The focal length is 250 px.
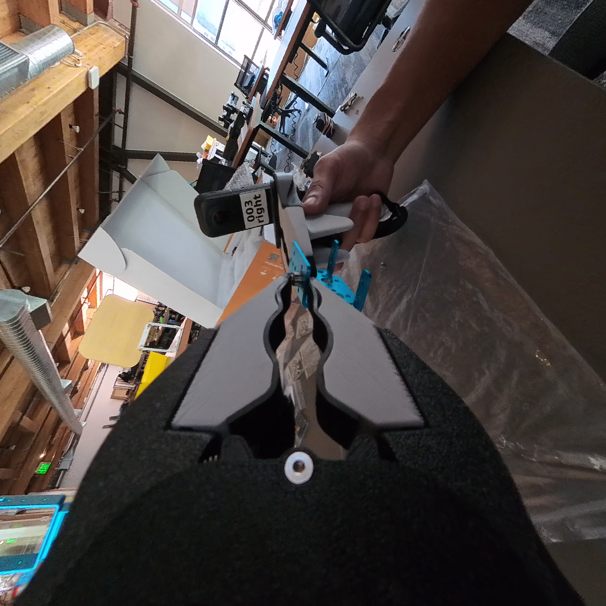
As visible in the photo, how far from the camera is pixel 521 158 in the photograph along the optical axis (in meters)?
0.205

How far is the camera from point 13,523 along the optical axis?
410.7 cm

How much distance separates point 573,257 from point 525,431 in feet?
0.371

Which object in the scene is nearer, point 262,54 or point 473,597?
point 473,597

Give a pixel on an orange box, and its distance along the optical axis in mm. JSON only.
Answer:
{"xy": [259, 262], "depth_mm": 477}

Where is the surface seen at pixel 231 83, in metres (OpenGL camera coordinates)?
(-1.390, 4.267, -4.942)

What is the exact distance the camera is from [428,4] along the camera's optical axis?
0.783 feet

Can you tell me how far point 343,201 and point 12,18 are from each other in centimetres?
544.3

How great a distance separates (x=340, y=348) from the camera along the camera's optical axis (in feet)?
0.282

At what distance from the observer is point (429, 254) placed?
0.253 meters

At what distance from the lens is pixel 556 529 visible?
0.134 m

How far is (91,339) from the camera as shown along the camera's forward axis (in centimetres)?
109.9

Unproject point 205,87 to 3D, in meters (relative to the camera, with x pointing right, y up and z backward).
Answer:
(-1.907, 4.233, -4.997)

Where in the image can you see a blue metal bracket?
(328, 283)

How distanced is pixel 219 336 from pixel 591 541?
0.202 metres

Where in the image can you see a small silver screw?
[297, 278]

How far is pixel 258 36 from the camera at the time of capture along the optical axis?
14.633 ft

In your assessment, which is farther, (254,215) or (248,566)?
(254,215)

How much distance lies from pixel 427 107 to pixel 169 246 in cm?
57.6
